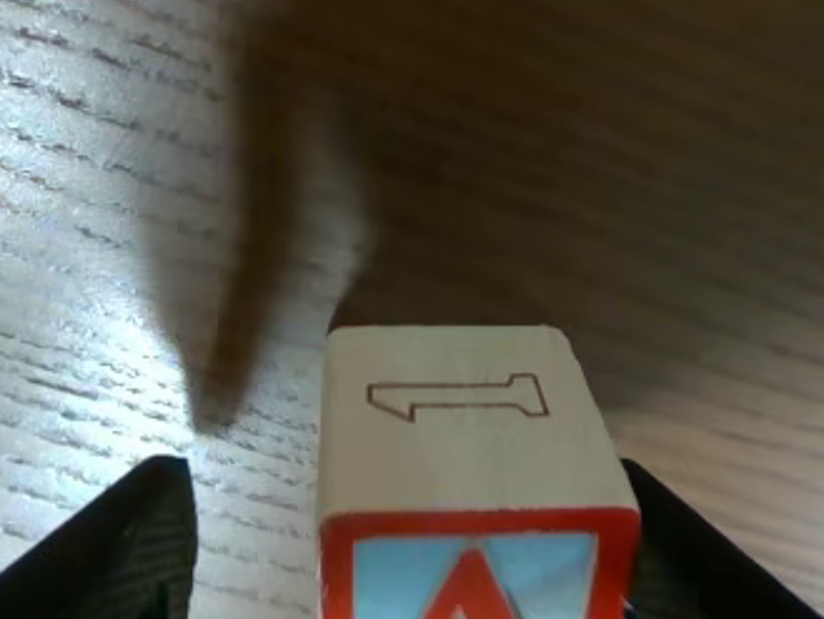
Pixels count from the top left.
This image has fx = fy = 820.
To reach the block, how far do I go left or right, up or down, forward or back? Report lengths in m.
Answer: 0.009 meters to the right; 0.016 meters up; 0.015 meters back
